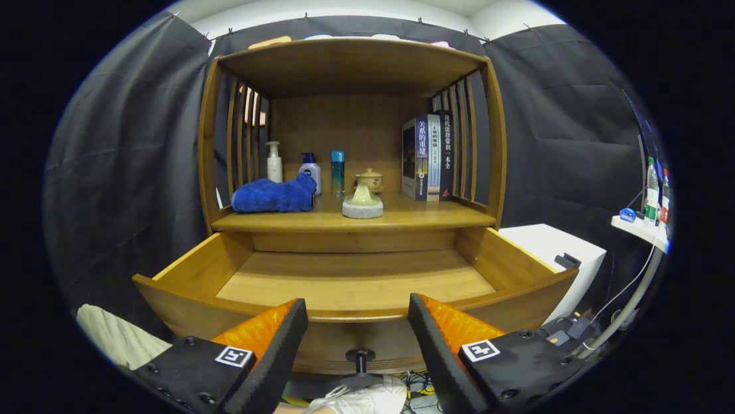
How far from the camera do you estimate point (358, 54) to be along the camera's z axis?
1.131 feet

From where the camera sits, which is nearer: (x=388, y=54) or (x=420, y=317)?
(x=420, y=317)

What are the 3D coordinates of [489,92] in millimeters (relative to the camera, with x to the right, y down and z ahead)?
(253, -271, 335)

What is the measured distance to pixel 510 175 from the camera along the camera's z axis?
3.493ft

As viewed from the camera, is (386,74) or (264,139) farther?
(264,139)

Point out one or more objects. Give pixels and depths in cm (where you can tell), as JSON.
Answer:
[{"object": "teal bottle", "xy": [338, 172], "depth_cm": 60.7}, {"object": "blue-capped white bottle", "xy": [311, 171]}, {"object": "white box", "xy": [556, 252]}, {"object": "blue towel", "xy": [274, 195], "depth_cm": 39.3}, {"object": "side shelf", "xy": [643, 228]}, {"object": "small lidded pot", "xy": [370, 180]}]

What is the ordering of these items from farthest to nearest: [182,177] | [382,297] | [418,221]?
[182,177], [418,221], [382,297]

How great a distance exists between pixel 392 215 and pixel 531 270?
0.27 metres

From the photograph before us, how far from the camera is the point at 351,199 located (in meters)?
0.40

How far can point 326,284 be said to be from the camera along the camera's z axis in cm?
36.1

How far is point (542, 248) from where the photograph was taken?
55.1cm

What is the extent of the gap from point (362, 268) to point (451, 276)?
18.1 cm

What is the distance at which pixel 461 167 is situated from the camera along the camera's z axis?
19.80 inches

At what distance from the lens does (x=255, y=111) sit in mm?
497

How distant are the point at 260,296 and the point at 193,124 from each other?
111.0 cm

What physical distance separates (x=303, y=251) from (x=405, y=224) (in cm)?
25.5

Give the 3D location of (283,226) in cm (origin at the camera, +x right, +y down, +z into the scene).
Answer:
(-13.9, 3.7, 33.9)

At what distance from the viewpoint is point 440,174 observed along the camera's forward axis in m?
0.54
